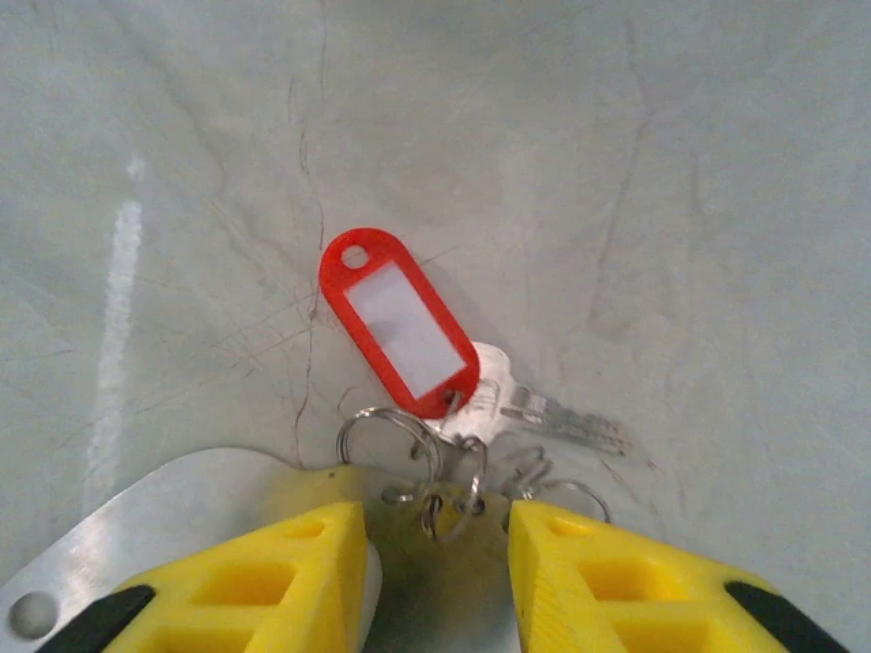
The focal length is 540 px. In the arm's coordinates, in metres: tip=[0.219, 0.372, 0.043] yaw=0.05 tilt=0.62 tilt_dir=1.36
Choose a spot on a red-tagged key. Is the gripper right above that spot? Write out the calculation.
Red-tagged key: pixel (376, 289)
Going straight down, the gripper lands at: (413, 500)
Offset right in the picture ≈ -0.009 m
Offset up in the picture ≈ 0.048 m
Picture right, in the arm's axes = (cos(yaw), sin(yaw)) = (cos(0.05), sin(0.05)) = (0.999, 0.050)
Picture up, in the arm's axes = (-sin(yaw), cos(yaw)) = (-0.050, 0.999)
Move = offset right × picture right + offset up × picture up = -0.009 × (0.999, 0.050) + 0.048 × (-0.050, 0.999) = (-0.011, 0.048) m
New position = tip + move = (0.219, 0.372) + (-0.011, 0.048) = (0.208, 0.420) m
Length of the move = √((-0.011)² + 0.048²) = 0.049 m
Lined up (within 0.02 m)? 0.049 ≥ 0.02, so no
